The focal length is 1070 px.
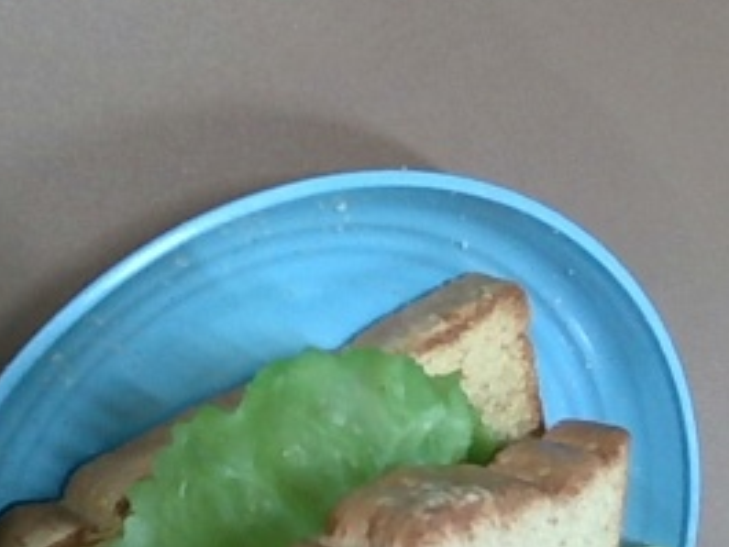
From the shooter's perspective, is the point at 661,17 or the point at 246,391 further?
the point at 661,17

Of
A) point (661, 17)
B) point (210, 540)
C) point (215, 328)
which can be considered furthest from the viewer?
point (661, 17)

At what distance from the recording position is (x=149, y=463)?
20.7 centimetres

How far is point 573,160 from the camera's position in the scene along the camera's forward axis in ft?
0.891

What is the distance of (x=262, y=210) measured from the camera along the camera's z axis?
0.670 feet

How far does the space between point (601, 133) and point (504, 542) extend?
4.92 inches

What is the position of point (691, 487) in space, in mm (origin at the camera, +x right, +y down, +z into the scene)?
(86, 57, 278)

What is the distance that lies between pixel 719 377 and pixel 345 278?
0.139m

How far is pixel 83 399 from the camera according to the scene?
0.211 metres

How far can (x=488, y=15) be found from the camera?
25.1 centimetres

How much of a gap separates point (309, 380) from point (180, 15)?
0.078m

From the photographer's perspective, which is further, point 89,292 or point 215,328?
point 215,328

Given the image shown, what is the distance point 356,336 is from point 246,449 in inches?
2.00

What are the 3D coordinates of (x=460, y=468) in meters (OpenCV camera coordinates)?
(0.018, 0.037, 0.197)

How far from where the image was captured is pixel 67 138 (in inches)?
8.32

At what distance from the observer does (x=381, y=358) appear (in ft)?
0.697

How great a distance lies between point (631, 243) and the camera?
11.30 inches

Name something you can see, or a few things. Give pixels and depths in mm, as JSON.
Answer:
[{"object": "lettuce", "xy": [229, 531], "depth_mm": 191}]
